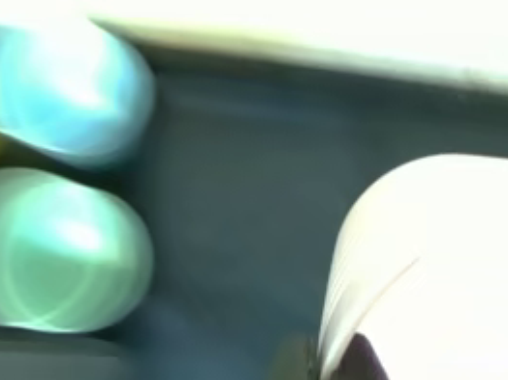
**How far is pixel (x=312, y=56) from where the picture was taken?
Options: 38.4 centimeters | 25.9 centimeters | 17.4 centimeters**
38.4 centimeters

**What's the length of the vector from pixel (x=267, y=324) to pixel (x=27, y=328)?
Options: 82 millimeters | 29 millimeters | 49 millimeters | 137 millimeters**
137 millimeters

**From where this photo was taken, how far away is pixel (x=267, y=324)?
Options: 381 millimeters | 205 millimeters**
381 millimeters

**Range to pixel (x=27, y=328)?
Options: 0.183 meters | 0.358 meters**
0.358 meters

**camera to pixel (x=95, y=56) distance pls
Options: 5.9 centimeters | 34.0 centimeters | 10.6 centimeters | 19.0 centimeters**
34.0 centimeters

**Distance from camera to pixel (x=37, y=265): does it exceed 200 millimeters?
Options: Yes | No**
Yes

